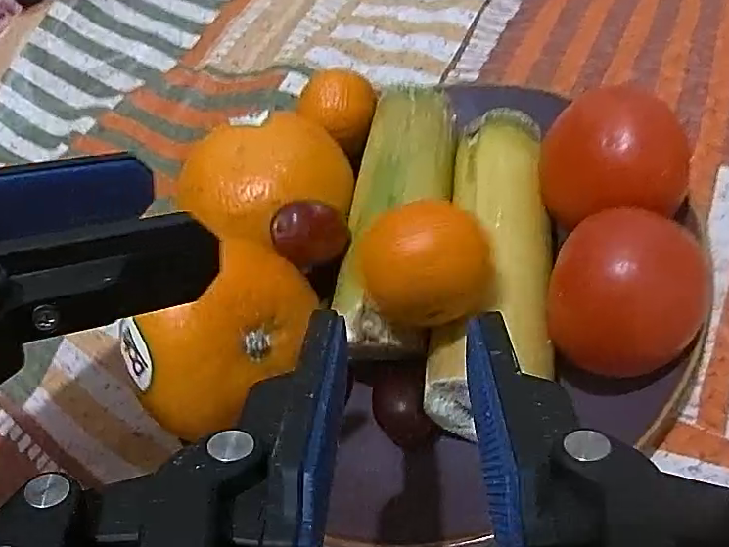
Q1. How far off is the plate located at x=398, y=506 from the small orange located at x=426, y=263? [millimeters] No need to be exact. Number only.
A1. 69

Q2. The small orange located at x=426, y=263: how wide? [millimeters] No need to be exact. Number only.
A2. 35

